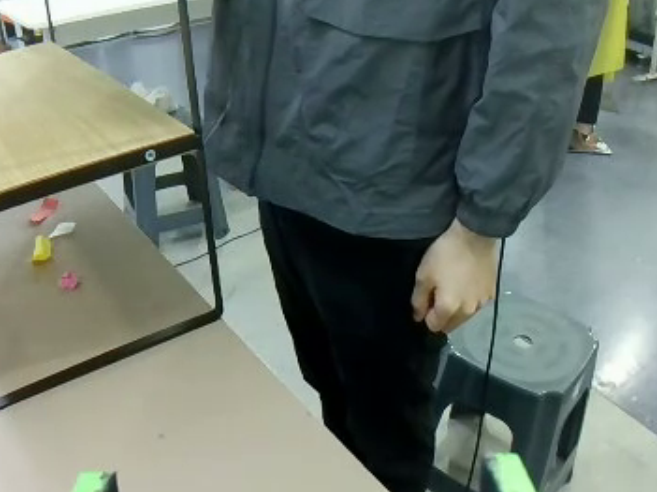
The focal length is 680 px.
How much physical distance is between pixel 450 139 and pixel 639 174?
2396 mm

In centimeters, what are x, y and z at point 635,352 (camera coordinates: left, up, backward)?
(-85.9, -28.3, -173.4)

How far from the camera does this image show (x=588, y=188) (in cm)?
257.6

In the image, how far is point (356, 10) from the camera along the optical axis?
1.868ft

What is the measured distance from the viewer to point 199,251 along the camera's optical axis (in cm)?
226.7

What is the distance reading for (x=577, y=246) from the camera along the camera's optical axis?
2211 millimetres

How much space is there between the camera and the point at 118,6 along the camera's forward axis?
1757 millimetres

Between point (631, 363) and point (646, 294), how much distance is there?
35.9 centimetres

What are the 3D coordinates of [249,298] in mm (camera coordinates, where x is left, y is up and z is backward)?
(233, -156, -1996)

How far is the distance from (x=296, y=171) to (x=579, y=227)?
1.872 metres

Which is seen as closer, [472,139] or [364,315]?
[472,139]

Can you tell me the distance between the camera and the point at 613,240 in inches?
87.84

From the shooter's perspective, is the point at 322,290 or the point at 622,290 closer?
the point at 322,290

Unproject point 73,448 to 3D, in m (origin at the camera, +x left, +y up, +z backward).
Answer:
(0.171, -0.136, -0.418)

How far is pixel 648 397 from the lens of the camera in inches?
62.38

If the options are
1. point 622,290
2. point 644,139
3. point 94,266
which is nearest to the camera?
point 94,266

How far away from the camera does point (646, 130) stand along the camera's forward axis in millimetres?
3132

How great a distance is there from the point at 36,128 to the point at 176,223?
1.863 m

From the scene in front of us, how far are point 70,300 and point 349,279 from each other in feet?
1.018

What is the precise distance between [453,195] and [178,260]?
169.8 cm

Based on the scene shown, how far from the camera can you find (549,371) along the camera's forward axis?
1144mm

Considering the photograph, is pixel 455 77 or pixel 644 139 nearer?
pixel 455 77

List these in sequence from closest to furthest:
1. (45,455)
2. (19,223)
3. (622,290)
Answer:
(45,455), (19,223), (622,290)
